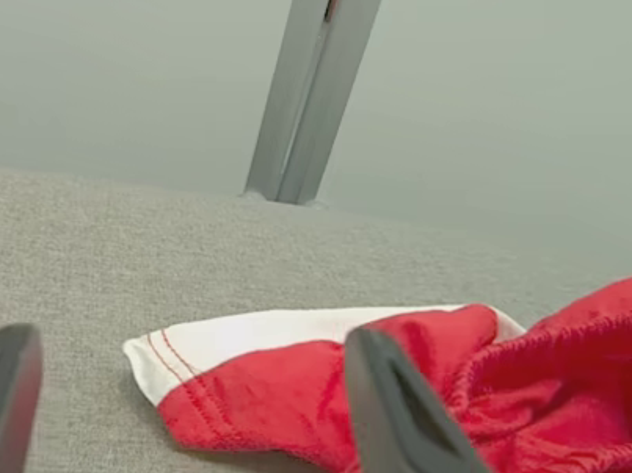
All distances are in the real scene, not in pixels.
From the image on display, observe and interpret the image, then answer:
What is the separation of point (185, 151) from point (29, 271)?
441 mm

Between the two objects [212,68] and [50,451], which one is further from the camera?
[212,68]

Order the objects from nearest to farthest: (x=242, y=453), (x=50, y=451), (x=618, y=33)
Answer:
(x=50, y=451)
(x=242, y=453)
(x=618, y=33)

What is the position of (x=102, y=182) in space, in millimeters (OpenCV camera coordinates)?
(-118, -31, 420)

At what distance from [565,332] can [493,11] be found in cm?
53.7

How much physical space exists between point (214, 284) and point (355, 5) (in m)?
0.441

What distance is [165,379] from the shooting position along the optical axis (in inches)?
9.52

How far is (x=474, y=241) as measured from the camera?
1.585 ft

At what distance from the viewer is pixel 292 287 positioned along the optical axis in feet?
1.166

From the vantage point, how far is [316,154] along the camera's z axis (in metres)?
0.770

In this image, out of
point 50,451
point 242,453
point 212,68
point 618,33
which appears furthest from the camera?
point 618,33

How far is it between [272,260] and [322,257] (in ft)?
0.103

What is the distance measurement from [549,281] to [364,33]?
13.91 inches

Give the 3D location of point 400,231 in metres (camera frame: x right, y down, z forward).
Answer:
(0.048, -0.002, 0.472)

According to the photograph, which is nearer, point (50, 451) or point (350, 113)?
point (50, 451)

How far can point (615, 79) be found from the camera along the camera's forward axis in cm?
79.9

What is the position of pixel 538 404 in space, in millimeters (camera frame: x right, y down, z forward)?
(71, 55, 259)

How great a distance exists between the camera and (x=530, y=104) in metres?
0.792

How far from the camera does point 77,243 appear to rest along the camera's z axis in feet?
1.117

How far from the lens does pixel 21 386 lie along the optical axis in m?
0.087

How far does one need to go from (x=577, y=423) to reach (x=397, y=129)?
1.778ft

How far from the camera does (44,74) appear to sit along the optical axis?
0.671m
